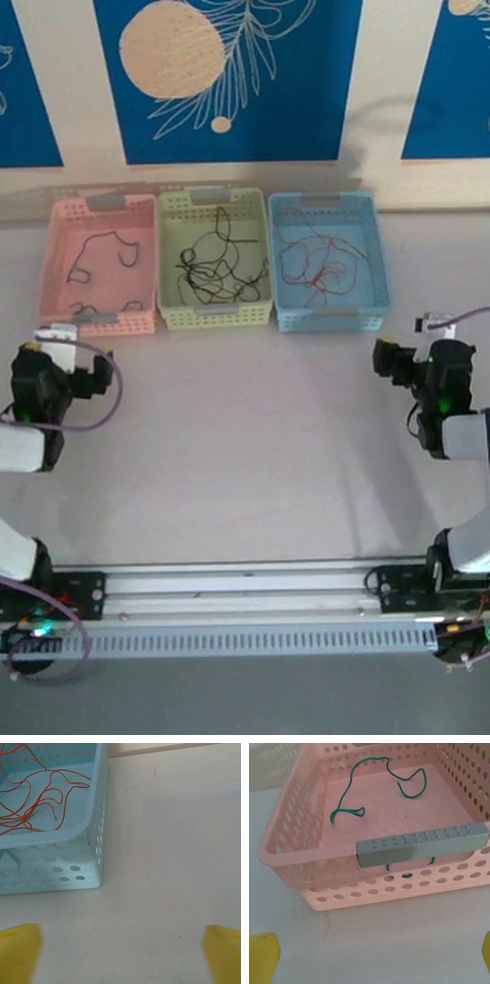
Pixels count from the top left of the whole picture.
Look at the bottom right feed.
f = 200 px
Question: Figure out the distance from the fingertips to the pink basket @ column 288, row 854. [inches] Roughly is fine. Format: JSON
Answer: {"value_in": 3}

